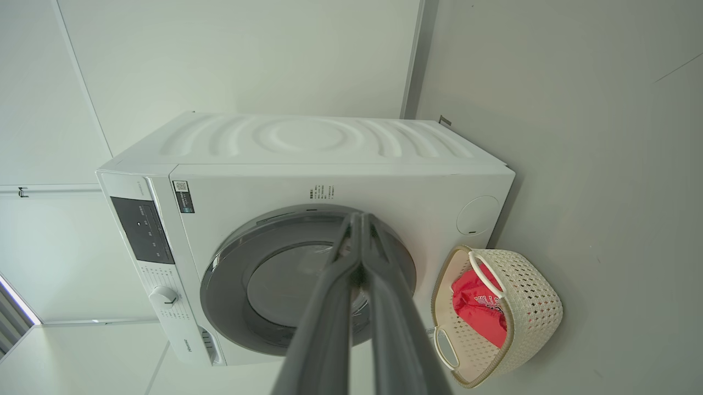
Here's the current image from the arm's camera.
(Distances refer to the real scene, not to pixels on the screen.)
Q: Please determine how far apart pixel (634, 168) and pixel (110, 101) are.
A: Around 53.8 inches.
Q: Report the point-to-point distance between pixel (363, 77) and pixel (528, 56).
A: Around 21.5 inches.
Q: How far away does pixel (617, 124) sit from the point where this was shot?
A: Around 15.2 inches.
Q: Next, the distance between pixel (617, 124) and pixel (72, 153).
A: Around 60.4 inches.
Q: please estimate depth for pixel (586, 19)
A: Around 16.4 inches.
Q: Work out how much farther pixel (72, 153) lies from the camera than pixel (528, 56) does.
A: Around 16.0 inches.
